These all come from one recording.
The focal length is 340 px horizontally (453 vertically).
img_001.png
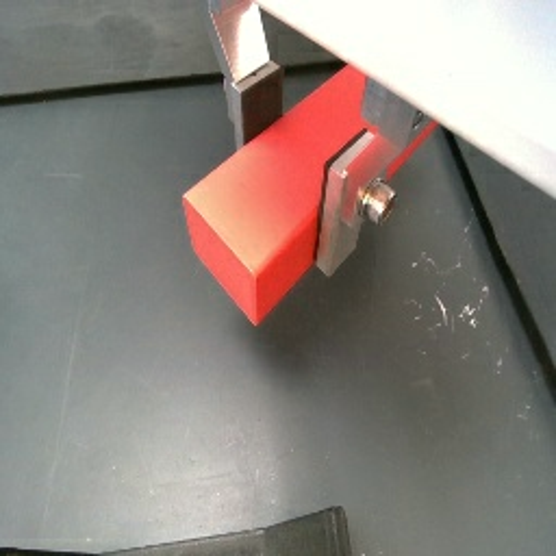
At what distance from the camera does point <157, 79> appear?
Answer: ~27.9 cm.
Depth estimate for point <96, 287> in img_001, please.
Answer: ~20.4 cm.
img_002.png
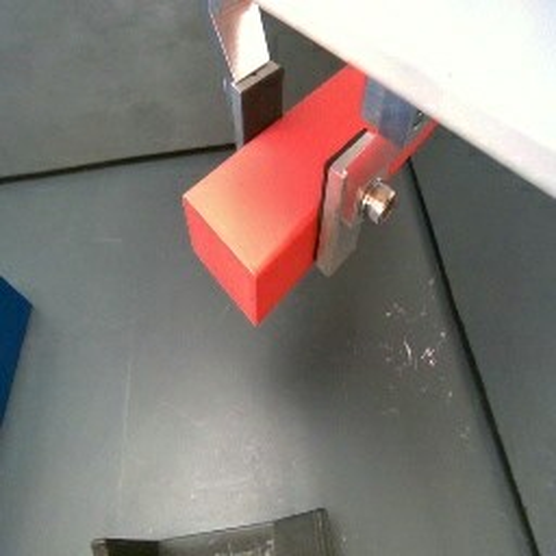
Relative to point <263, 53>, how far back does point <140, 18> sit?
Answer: ~16.3 cm.
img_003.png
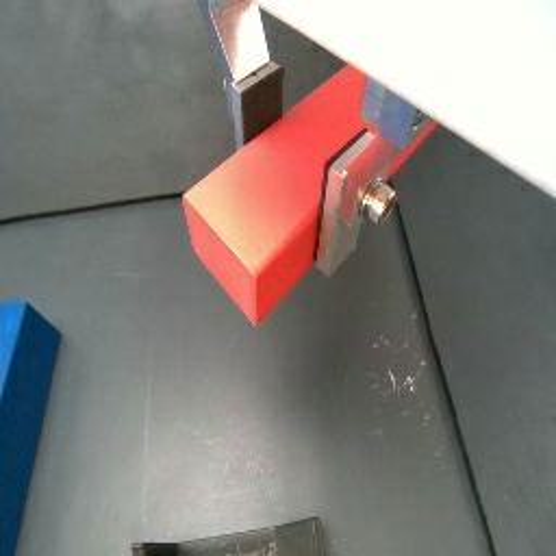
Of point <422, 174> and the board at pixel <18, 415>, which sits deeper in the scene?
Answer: Point <422, 174>.
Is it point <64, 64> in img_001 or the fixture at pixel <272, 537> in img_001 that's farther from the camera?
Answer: Point <64, 64> in img_001.
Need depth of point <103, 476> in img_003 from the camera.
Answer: ~26.8 cm.
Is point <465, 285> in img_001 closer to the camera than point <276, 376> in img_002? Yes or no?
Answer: Yes.
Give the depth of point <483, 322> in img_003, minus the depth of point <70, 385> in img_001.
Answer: 8.5 cm.
